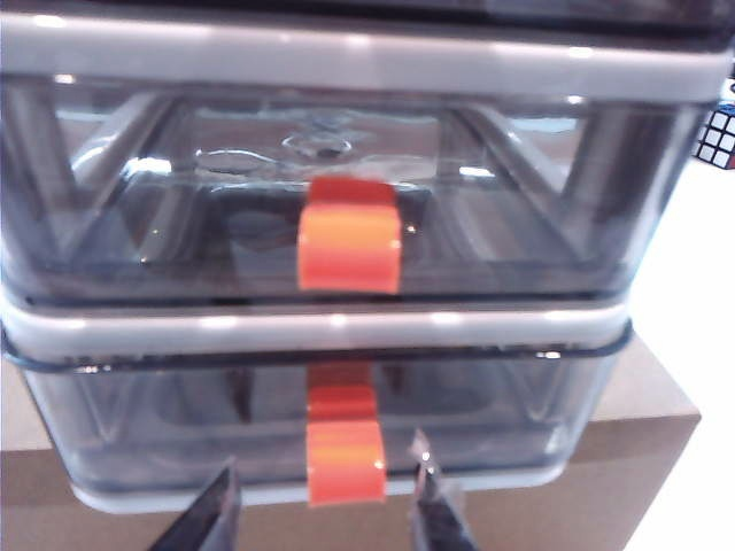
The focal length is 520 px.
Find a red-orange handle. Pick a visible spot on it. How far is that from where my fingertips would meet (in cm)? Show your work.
Where the fingertips would meet: pixel (326, 485), depth: about 9.5 cm
Red-orange handle: pixel (343, 460), depth: about 11.2 cm
Forward = object depth - fingertip depth = 11.2 - 9.5 = 1.7 cm
Right of the fingertips: about 0.2 cm
Down from the fingertips: about 0.2 cm
Distance = sqrt(forward^2 + right^2 + down^2) = sqrt(1.7^2 + 0.2^2 + 0.2^2) = 1.7 cm
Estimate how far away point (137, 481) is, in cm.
13.1
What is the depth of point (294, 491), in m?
0.137
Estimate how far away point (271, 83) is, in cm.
8.7
